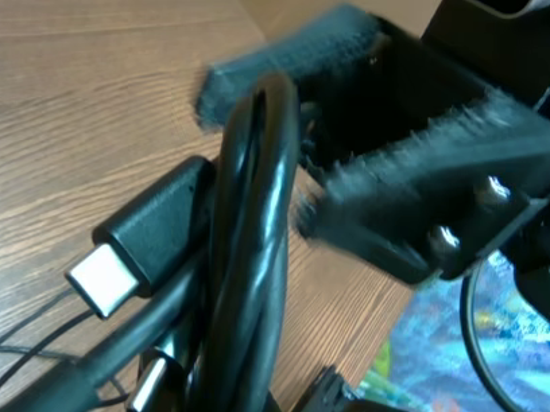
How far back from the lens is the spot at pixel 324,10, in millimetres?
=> 838
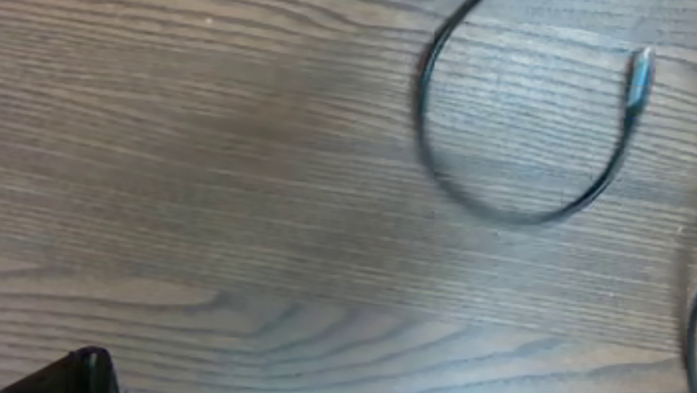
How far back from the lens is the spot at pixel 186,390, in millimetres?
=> 366
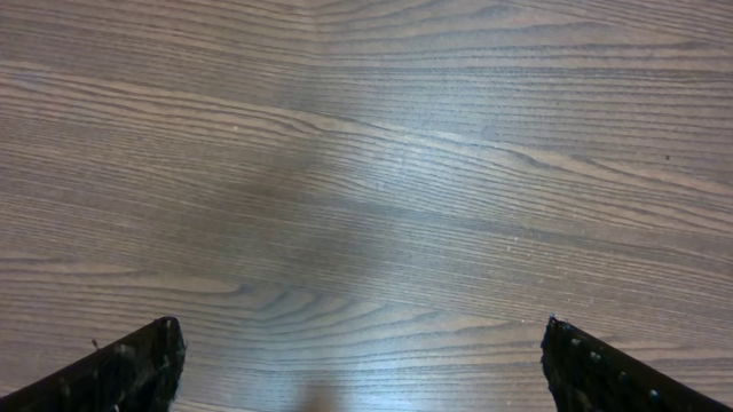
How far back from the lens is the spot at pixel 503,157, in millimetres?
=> 337
